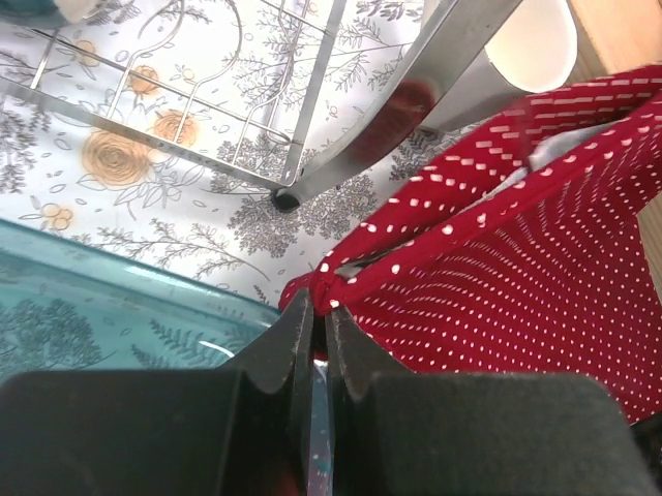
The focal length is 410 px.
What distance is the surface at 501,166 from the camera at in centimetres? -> 14.9 cm
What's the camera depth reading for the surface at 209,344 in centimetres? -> 27.6 cm
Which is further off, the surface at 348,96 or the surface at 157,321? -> The surface at 348,96
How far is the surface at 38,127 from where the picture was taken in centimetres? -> 24.7 cm
